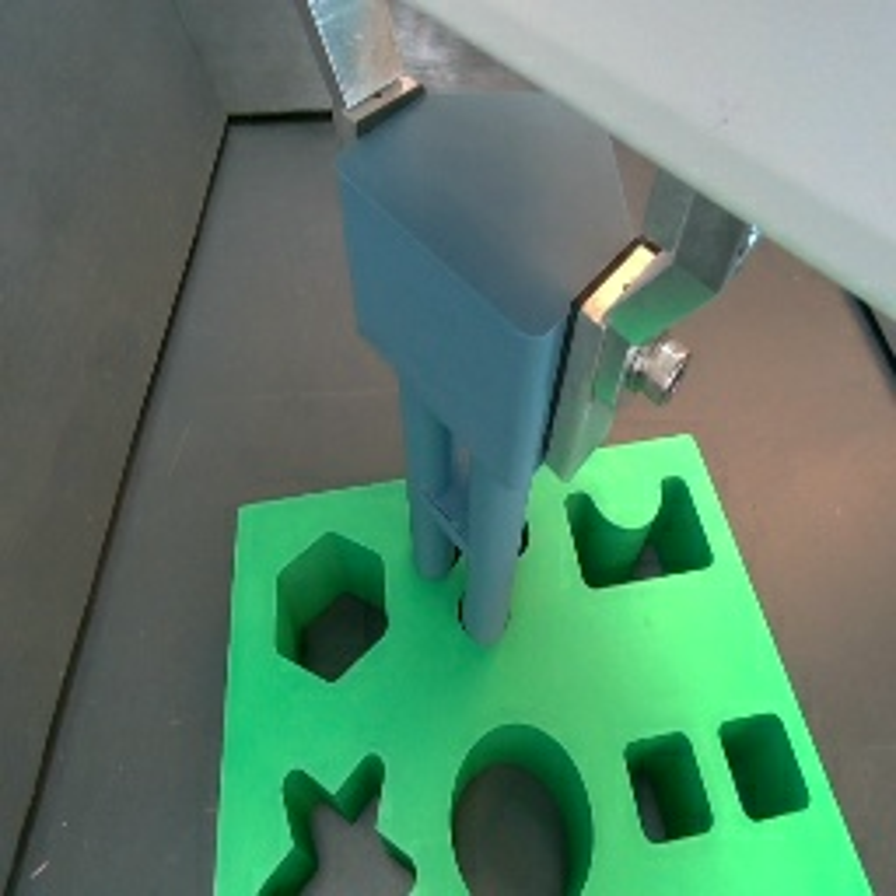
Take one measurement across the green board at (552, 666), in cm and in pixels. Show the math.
Actual size ~ 23.0 cm
Endpoints: (232, 666), (782, 666)
Size in the image = 782 - 232 = 550 px
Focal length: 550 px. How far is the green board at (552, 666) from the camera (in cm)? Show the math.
Distance = focal length * actual size / size in the image = 550 * 23.0 / 550 = 23.0 cm
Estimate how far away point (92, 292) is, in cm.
34.2
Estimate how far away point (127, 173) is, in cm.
39.0
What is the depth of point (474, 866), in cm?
23.5
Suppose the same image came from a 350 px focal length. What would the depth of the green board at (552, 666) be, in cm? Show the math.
Distance = focal length * actual size / size in the image = 350 * 23.0 / 550 = 14.6 cm
